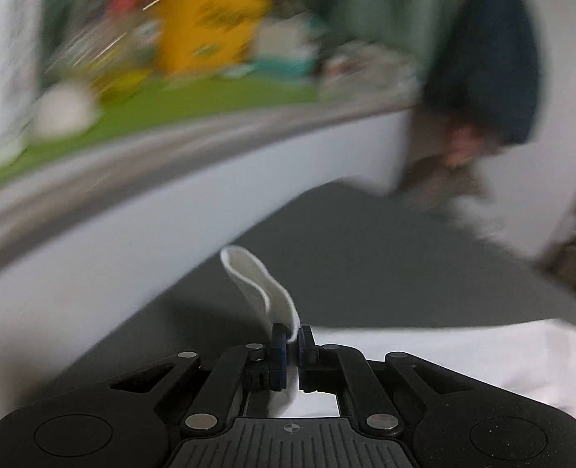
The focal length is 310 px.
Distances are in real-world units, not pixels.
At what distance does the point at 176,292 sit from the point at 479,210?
122.0cm

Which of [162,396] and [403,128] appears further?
[403,128]

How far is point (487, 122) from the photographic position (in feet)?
3.075

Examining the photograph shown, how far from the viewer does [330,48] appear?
923mm

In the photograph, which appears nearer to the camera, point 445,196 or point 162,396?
point 162,396

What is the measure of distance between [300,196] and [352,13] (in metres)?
0.892

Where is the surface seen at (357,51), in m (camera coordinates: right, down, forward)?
(0.233, -0.622, 0.889)

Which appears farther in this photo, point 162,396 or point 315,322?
point 315,322

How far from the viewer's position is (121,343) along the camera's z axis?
18.3cm

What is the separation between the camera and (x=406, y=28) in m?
0.808

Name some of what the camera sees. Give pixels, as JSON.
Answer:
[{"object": "sleeve cuff", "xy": [261, 286]}]

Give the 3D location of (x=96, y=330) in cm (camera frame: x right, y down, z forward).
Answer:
(-14.4, 7.0, 18.9)

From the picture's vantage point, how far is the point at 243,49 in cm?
67.0

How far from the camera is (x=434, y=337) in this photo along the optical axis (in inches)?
9.33

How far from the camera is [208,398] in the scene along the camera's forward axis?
0.216ft

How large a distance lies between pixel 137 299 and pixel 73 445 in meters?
0.202

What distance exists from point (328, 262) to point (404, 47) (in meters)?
0.929

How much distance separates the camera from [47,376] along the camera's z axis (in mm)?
142
